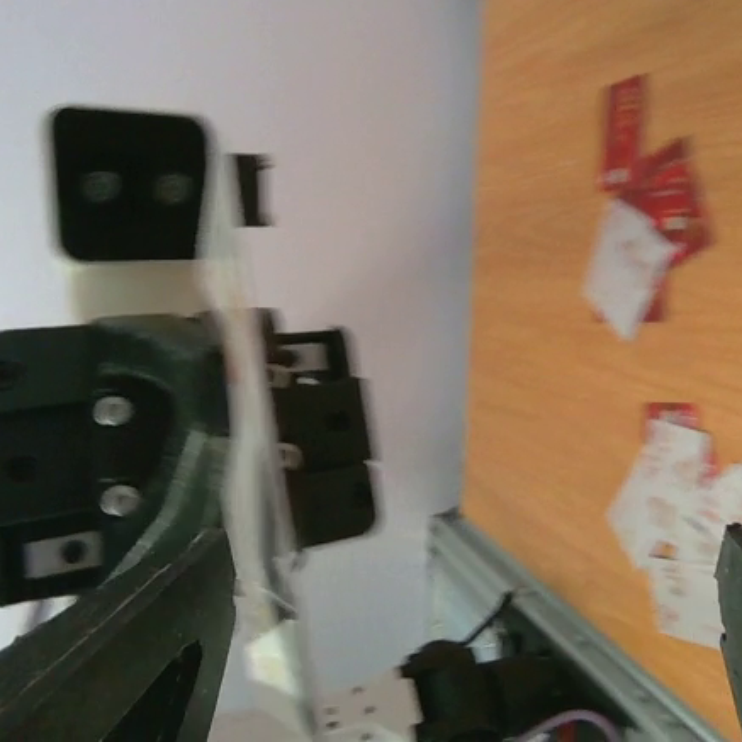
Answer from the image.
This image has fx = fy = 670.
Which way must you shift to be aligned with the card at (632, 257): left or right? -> Right.
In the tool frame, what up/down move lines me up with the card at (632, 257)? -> Down: 100 mm.
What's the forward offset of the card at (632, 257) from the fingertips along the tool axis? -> 413 mm.
